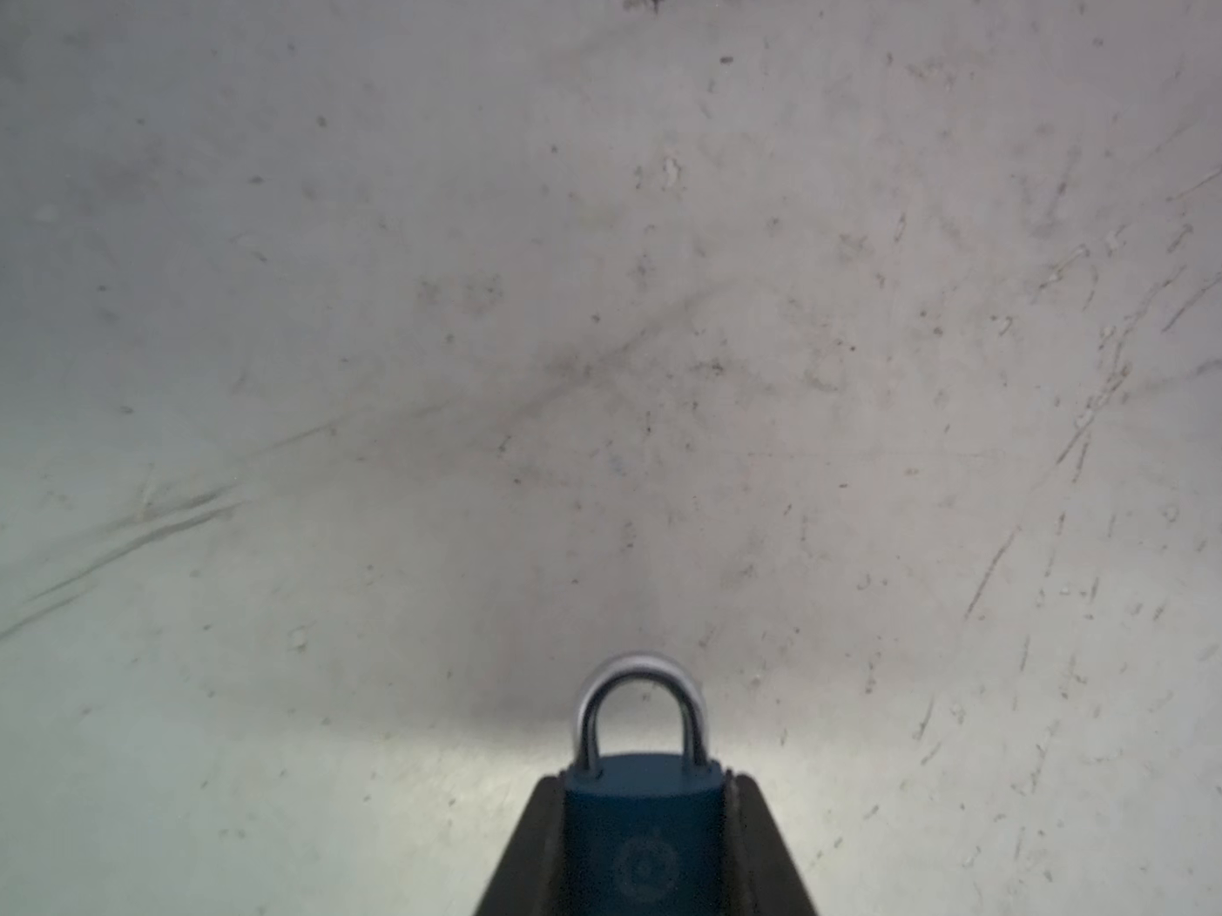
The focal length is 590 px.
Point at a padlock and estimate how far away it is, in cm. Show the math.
Location: (643, 801)
Edges: (564, 801), (722, 801)
Size in the image = 722 - 564 = 158 px
True size ≈ 2.3 cm
Distance = focal length · true size / size in the image = 590 · 2.3 / 158 = 8.6 cm
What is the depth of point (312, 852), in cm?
11.9
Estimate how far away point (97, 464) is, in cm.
10.9
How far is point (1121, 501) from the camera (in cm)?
13.0
